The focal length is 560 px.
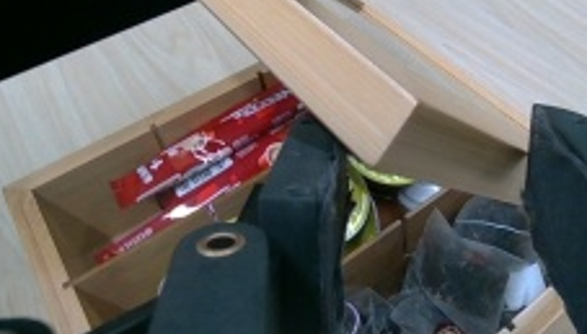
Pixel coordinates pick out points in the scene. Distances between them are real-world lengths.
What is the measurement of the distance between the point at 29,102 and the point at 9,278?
162mm

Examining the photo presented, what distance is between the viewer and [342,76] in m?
0.08

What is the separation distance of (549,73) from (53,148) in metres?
0.38

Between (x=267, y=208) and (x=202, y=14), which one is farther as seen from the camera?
(x=202, y=14)

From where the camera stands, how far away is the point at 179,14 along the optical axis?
1.758 ft

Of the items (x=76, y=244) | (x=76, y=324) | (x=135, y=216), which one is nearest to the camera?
(x=76, y=324)

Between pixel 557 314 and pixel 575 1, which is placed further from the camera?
pixel 575 1

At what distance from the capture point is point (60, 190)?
0.33 meters

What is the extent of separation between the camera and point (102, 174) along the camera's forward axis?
336 mm

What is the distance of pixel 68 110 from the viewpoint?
472 mm

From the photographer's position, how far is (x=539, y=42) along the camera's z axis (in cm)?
44.3

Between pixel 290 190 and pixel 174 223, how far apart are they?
8.91 inches

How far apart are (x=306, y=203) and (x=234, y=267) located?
1.2 centimetres

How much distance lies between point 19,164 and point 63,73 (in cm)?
9.7

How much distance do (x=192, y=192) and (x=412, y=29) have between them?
261 mm

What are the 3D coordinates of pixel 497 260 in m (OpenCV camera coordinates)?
(0.096, 0.044, 0.257)

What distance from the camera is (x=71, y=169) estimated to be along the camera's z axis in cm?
32.5

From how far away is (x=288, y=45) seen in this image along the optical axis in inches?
3.55

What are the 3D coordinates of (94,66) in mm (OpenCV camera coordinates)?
(-165, -87, 503)

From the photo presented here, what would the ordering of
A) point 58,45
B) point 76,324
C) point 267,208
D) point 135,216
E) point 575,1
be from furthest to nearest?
point 58,45
point 575,1
point 135,216
point 76,324
point 267,208

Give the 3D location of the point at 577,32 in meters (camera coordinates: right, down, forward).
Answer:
(0.245, -0.115, 0.444)

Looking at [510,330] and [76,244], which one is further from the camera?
[76,244]

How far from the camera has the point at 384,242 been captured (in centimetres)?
26.9
